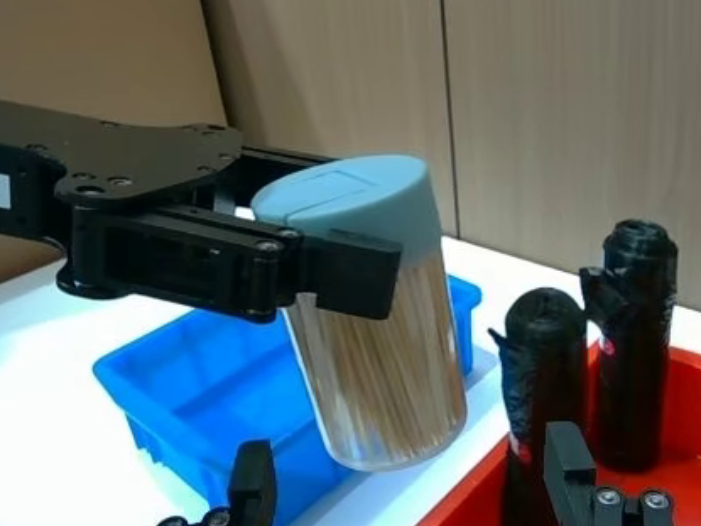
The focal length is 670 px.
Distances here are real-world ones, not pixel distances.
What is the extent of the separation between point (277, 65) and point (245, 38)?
6.8cm

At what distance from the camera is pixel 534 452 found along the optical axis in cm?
31.6

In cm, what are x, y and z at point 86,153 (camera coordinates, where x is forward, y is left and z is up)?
(17.7, 6.9, 2.9)

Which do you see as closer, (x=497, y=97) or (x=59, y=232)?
(x=59, y=232)

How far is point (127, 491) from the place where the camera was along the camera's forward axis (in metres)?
0.47

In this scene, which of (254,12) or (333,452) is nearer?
(333,452)

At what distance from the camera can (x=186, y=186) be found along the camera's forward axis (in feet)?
0.56

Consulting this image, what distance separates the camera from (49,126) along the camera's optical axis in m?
0.19

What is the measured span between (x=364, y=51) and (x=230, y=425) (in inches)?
16.98

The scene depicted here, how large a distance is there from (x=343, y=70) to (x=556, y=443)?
0.67m

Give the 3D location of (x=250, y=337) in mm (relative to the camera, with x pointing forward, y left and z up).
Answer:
(567, 83, -62)

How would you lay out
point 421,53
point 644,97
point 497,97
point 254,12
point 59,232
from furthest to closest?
point 254,12 > point 421,53 > point 497,97 > point 644,97 > point 59,232

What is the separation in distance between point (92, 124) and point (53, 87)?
2.194 feet

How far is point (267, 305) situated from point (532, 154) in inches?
20.58

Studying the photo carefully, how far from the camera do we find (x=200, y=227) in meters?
0.15

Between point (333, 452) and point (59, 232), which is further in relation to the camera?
point (333, 452)

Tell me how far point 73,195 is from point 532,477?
0.26 metres

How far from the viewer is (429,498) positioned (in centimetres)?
42.7

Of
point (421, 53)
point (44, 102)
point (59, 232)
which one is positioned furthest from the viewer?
point (44, 102)

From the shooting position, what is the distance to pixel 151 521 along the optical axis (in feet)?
1.46

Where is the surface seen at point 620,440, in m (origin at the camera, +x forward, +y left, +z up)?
(0.405, -0.168, -0.110)

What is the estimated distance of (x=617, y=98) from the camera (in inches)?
21.19

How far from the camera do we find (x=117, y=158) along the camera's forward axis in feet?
0.58
